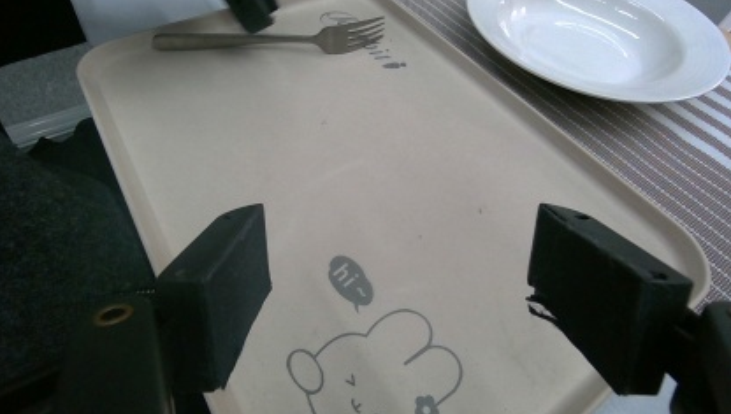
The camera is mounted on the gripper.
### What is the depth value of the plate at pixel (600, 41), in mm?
It's 337mm away.

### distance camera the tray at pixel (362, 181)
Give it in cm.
It's about 24.6cm away.

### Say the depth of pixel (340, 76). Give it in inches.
Depth: 11.9in.

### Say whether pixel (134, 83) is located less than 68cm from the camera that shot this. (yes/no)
Yes.

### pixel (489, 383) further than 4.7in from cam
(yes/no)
Yes.

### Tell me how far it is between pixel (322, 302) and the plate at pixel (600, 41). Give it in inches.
Roughly 13.1in in a straight line.

